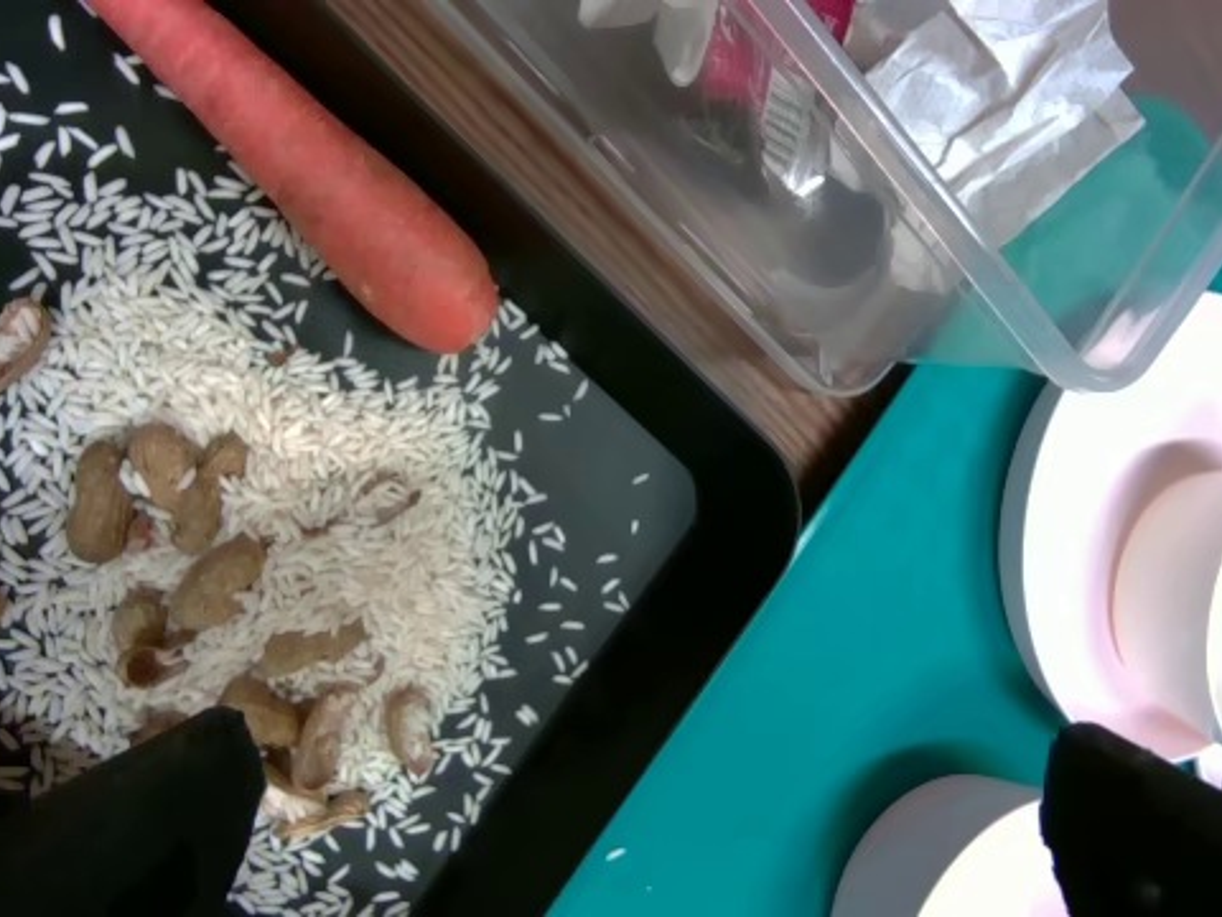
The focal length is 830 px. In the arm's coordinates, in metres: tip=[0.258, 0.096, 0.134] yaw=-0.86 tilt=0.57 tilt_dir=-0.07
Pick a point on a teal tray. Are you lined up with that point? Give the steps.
Teal tray: pixel (869, 699)
Spot straight below the gripper: (436, 557)
Gap right in the image ≈ 0.148 m
Gap up in the image ≈ -0.060 m
Image right, in the arm's axes = (cos(yaw), sin(yaw)) = (cos(-0.86), sin(-0.86)) = (0.652, -0.758)
Image up, in the arm's axes = (-sin(yaw), cos(yaw)) = (0.758, 0.652)
Move = gap right * image right + gap up * image up = 0.148 * (0.652, -0.758) + (-0.060) * (0.758, 0.652) = (0.051, -0.151) m
Target = tip + move = (0.258, 0.096) + (0.051, -0.151) = (0.309, -0.055) m
Distance to move = sqrt(0.051^2 + (-0.151)^2) = 0.159 m
Lined up (within 0.02 m)? 0.159 >= 0.02, so no
